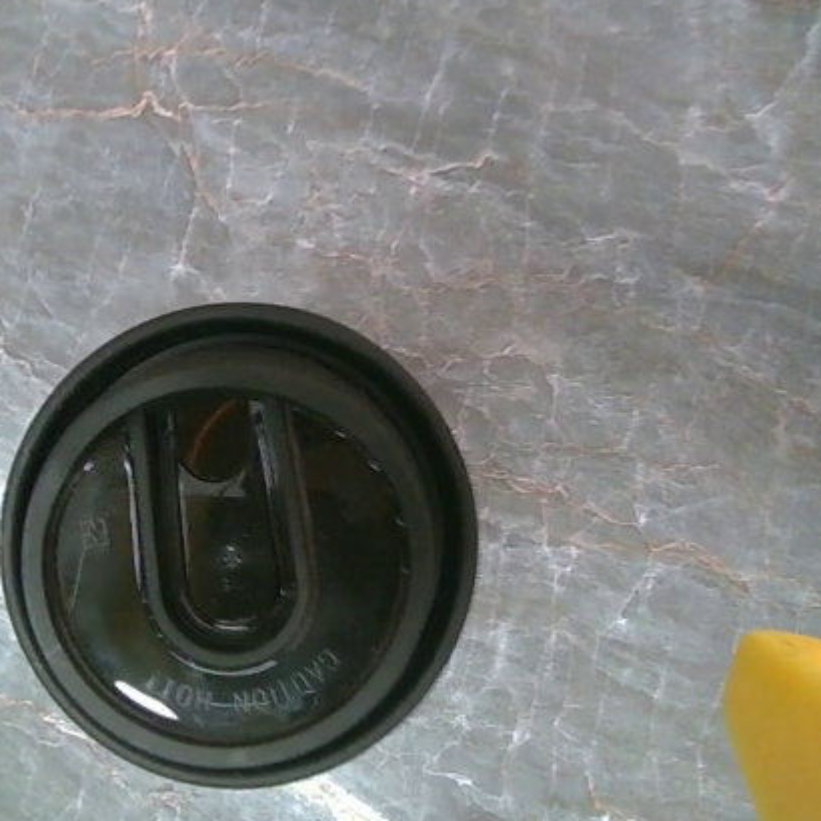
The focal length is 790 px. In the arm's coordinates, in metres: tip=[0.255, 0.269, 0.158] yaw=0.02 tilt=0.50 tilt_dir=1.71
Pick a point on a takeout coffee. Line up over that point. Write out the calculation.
Takeout coffee: pixel (235, 543)
Going straight down, the gripper lands at: (364, 589)
Gap right in the image ≈ -0.023 m
Gap up in the image ≈ 0.006 m
Image right, in the arm's axes = (cos(yaw), sin(yaw)) = (cos(0.02), sin(0.02)) = (1.000, 0.020)
Image up, in the arm's axes = (-sin(yaw), cos(yaw)) = (-0.020, 1.000)
Move = gap right * image right + gap up * image up = -0.023 * (1.000, 0.020) + 0.006 * (-0.020, 1.000) = (-0.023, 0.006) m
Goal = tip + move = (0.255, 0.269) + (-0.023, 0.006) = (0.232, 0.275) m
Length of the move = sqrt((-0.023)^2 + 0.006^2) = 0.024 m
Lined up before the move (within 0.02 m)? 0.024 >= 0.02, so no
